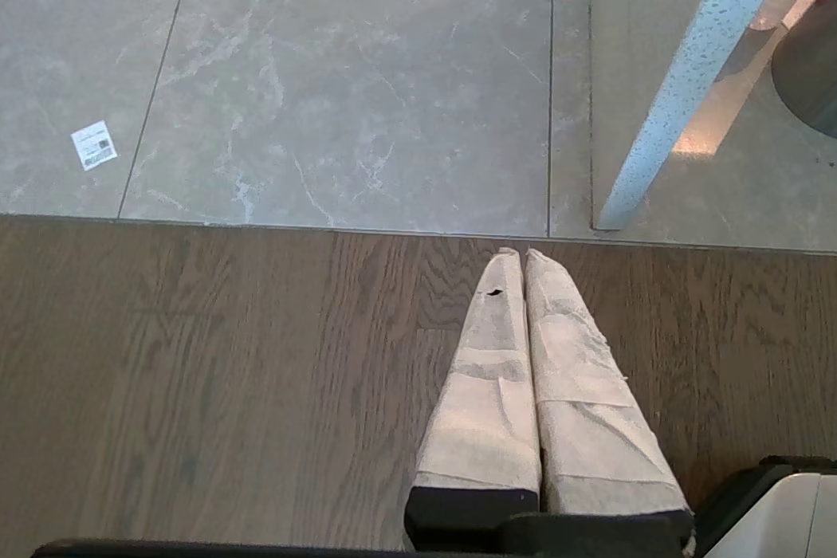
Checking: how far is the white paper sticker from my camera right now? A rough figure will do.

That's 80 centimeters.

